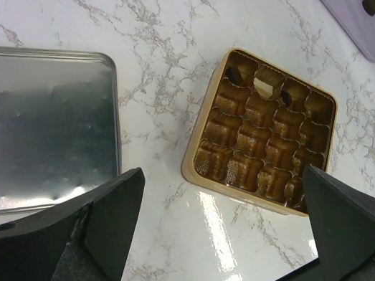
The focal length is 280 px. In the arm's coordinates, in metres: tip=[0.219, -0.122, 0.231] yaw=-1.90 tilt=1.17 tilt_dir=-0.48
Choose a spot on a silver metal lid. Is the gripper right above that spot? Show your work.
Silver metal lid: at (52, 130)
Where the gripper would land: (164, 197)
Gap right in the image ≈ -0.133 m
Gap up in the image ≈ 0.072 m
Image right, in the arm's axes = (cos(yaw), sin(yaw)) = (cos(-1.90), sin(-1.90)) = (-0.323, -0.946)
Image up, in the arm's axes = (-sin(yaw), cos(yaw)) = (0.946, -0.323)
Move = gap right · image right + gap up · image up = -0.133 · (-0.323, -0.946) + 0.072 · (0.946, -0.323) = (0.111, 0.103) m
New position = tip + move = (0.219, -0.122) + (0.111, 0.103) = (0.330, -0.019) m
Distance to move = √(0.111² + 0.103²) = 0.151 m
Lined up (within 0.02 m)? 0.151 ≥ 0.02, so no
